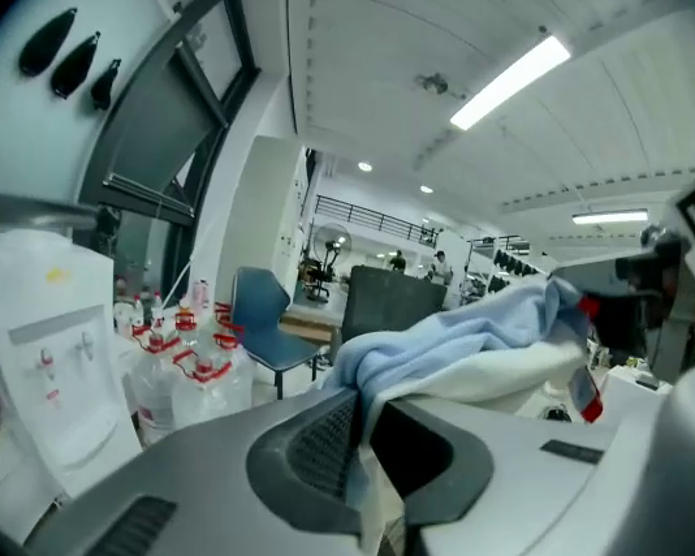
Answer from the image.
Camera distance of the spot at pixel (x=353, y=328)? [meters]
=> 0.878 m
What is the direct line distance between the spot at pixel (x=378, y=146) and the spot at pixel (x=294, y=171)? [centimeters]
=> 184.5 cm
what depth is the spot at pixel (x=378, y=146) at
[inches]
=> 102.4 in
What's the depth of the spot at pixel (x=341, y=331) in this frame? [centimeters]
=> 86.3 cm
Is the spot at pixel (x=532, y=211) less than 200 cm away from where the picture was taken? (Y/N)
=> N
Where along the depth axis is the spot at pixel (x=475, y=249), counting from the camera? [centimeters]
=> 294.9 cm
